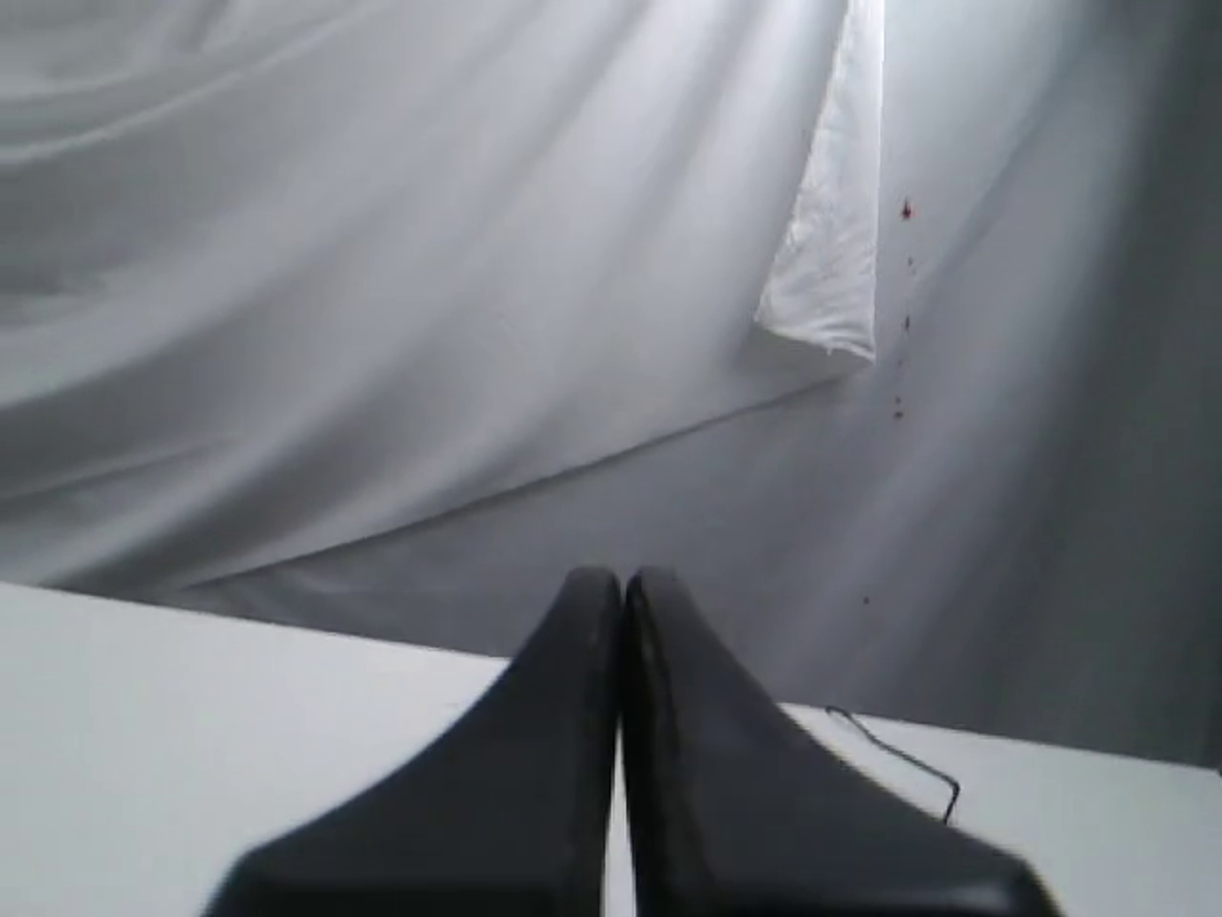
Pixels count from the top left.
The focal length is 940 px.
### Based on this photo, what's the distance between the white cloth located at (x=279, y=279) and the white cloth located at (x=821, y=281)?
~721mm.

